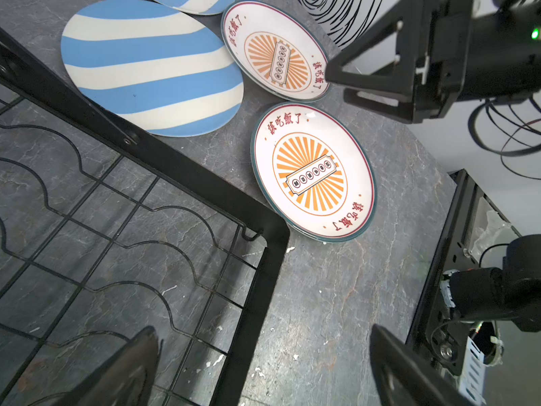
Camera-wise, the spot at pixel (219, 334) or the spot at pixel (520, 391), which is closer?
Answer: the spot at pixel (219, 334)
what is distance between the spot at pixel (19, 19) and the spot at pixel (1, 134)
A rough figure will do. Don't use digits.
Answer: five inches
Let me know how far beyond the spot at pixel (296, 316) the spot at pixel (387, 290) sits along the viewing direction. A rough figure will do. Don't use digits.
Answer: three inches
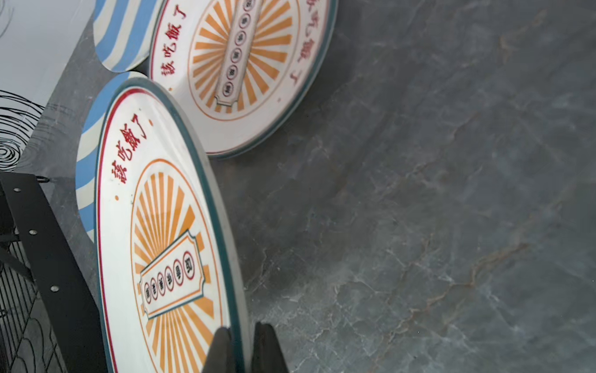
Camera-wise, the spot at pixel (382, 96) or the spot at pixel (143, 105), which is closer?
Answer: the spot at pixel (143, 105)
what is distance between the spot at pixel (390, 265) and the spot at pixel (130, 45)
A rough figure will do. Don't use digits.
Answer: fourteen inches
Let me know how far beyond the spot at pixel (435, 21) the spot at pixel (130, 45) sits along the viewing direction. A rough figure will do. Don't use digits.
Answer: six inches
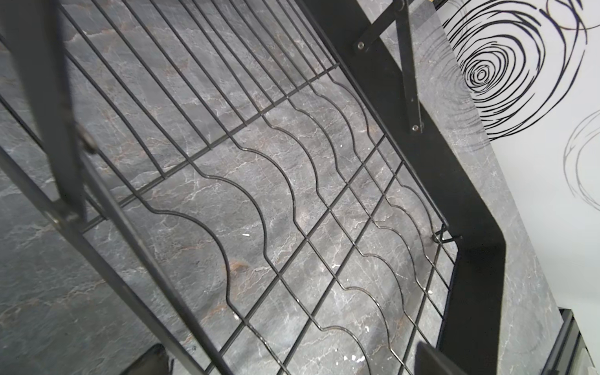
Camera-wise, the spot at pixel (308, 206) or the spot at pixel (237, 368), which is closer?
Answer: the spot at pixel (237, 368)
what is distance between the spot at pixel (427, 67) and the spot at pixel (367, 241)
A rough figure will do. Don't use digits.
Answer: sixteen inches
Let me know how far beyond the spot at pixel (367, 241) the spot at pixel (549, 12) sits along the viewing direction. A rough figure will do. Don't use digits.
Answer: twelve inches
